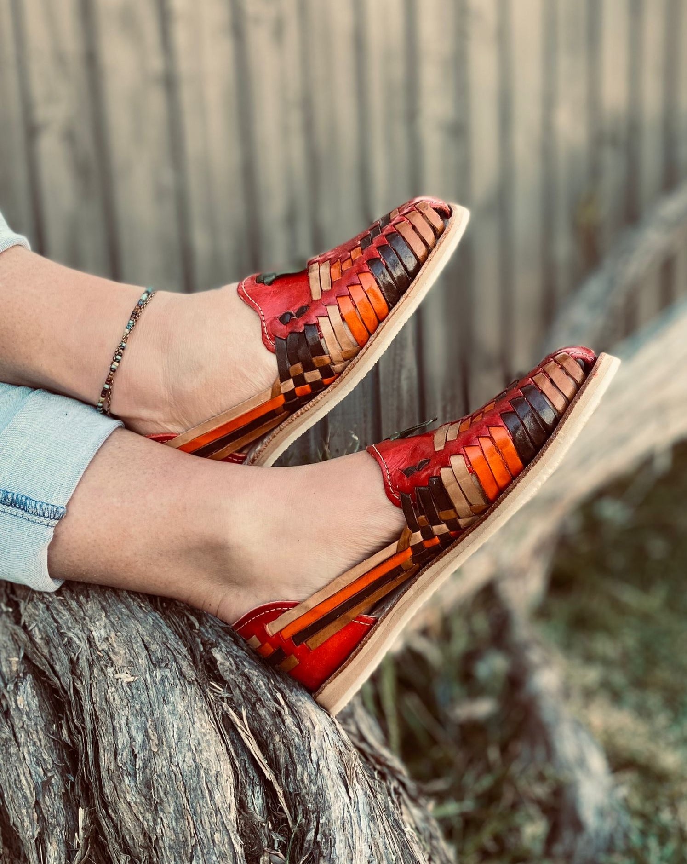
Question: teleop here, will the woven leather sandal at (x=438, y=524) fit between the pads at 3.9 centimetres open? Write 1 for yes and 0 for no.
Answer: 0

Question: Need to know how long the woven leather sandal at (x=438, y=524) is before moving on. No need to be exact.
Answer: 24 centimetres

Question: What would the turquoise beaded bracelet measure tip to tip? No need to be exact.
Answer: 7 centimetres

Question: Say the depth of the tan rubber sole at (x=467, y=544). No need to be exact.
Answer: 63 centimetres

